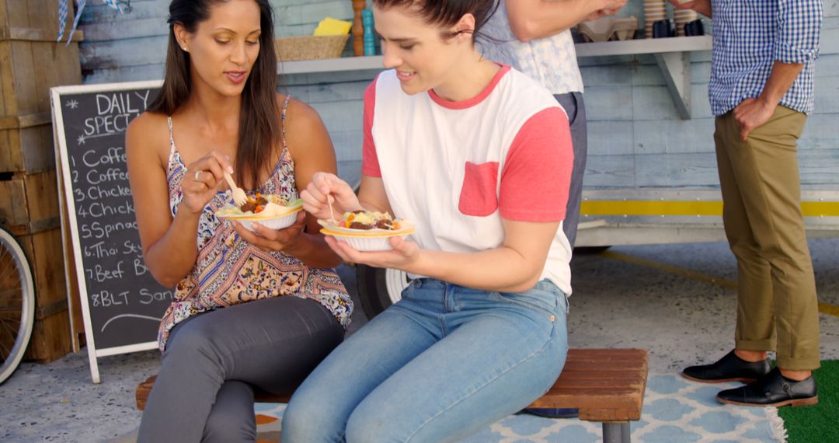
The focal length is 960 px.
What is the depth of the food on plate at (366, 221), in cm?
219.7
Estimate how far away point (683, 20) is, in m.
4.285
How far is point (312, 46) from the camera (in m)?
4.707
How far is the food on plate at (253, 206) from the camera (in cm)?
241.2
